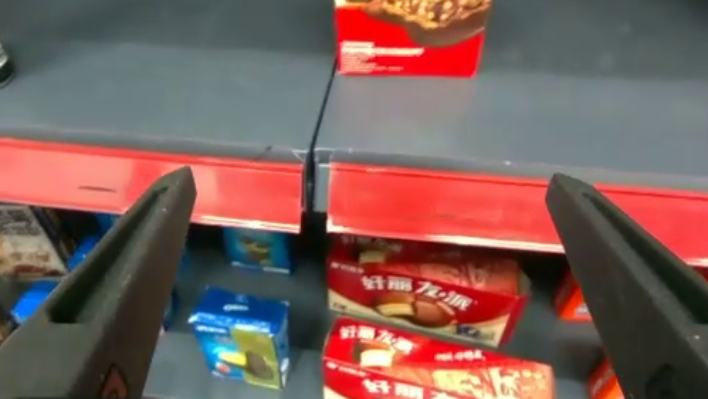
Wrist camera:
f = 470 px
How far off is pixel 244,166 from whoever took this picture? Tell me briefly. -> Looks like 0.266 m.
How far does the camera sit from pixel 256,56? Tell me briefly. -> Depth: 0.345 m.
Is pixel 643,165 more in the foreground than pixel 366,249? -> Yep
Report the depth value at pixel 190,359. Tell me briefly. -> Estimated at 0.597 m.
